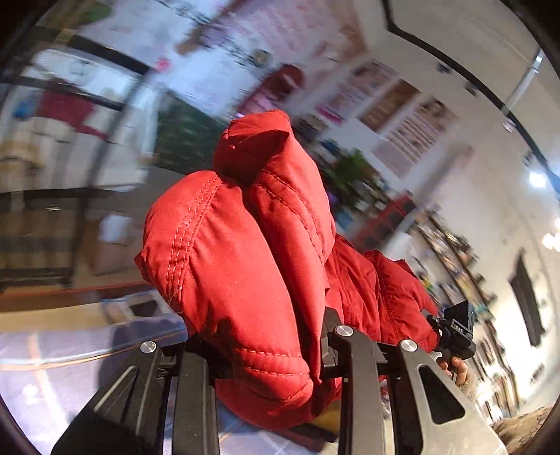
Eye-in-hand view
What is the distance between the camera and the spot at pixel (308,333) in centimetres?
7.0
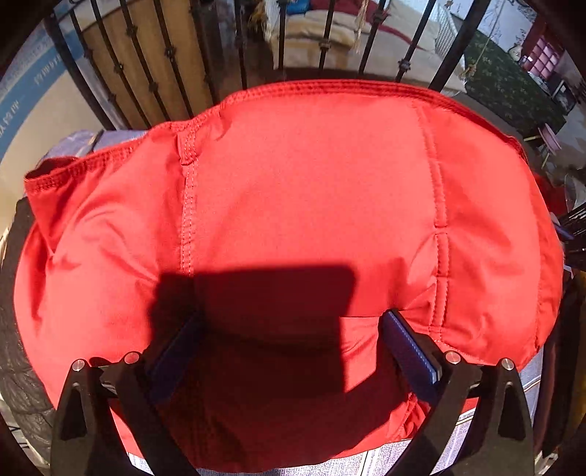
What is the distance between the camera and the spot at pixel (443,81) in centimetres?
40.4
